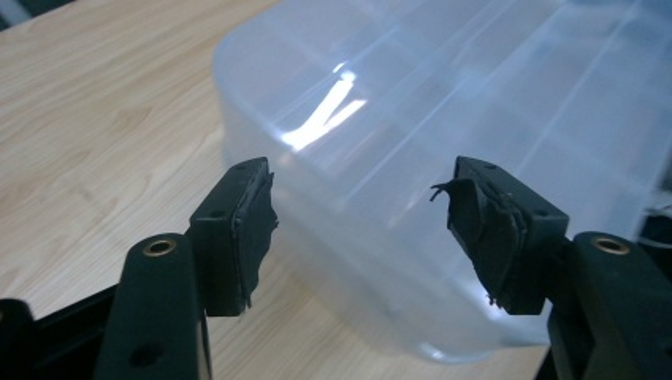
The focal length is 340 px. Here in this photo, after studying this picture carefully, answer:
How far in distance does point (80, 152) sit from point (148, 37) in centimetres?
15.8

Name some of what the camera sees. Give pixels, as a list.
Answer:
- clear plastic box [444, 141]

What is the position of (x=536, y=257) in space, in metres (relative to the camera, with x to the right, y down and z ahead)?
(0.045, 0.015, 0.076)

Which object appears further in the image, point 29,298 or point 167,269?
point 29,298

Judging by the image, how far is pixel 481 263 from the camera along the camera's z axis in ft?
0.29

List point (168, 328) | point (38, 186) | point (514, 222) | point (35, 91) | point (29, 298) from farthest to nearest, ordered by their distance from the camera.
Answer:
point (35, 91)
point (38, 186)
point (29, 298)
point (514, 222)
point (168, 328)

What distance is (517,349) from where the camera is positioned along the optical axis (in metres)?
0.28

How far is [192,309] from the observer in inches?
2.22

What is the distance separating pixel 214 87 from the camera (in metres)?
0.36

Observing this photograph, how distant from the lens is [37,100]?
12.92 inches

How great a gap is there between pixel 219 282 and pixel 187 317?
23mm

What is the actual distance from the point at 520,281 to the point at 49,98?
0.42m

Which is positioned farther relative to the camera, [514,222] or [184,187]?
[184,187]

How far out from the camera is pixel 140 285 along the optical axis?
0.06 metres

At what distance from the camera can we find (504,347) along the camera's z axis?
0.901ft

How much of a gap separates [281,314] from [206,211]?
0.701ft

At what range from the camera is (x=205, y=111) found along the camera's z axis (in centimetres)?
34.8

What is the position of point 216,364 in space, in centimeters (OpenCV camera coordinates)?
(-8.6, 12.8, 24.7)
